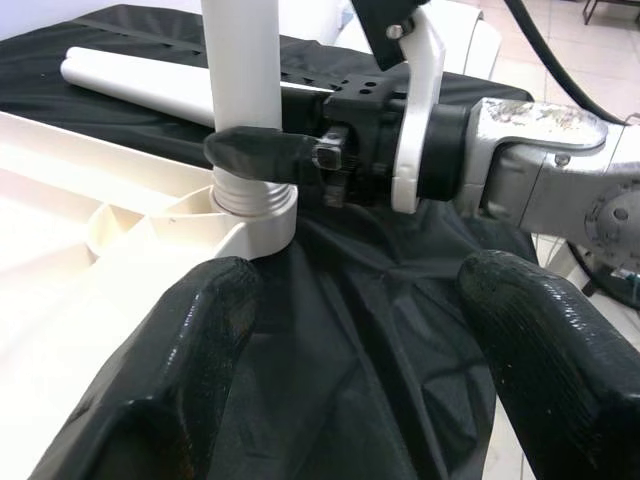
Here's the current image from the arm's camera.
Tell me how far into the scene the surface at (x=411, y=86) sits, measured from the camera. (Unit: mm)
173 millimeters
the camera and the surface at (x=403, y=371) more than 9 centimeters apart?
yep
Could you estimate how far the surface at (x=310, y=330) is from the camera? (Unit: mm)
238 millimeters
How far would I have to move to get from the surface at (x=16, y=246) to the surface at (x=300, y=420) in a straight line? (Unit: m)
0.203 meters
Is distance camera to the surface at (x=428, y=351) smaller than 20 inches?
yep
